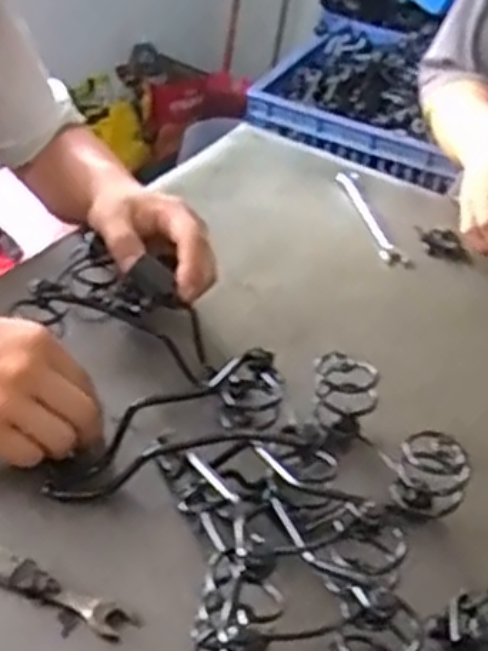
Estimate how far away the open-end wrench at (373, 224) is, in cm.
95.0
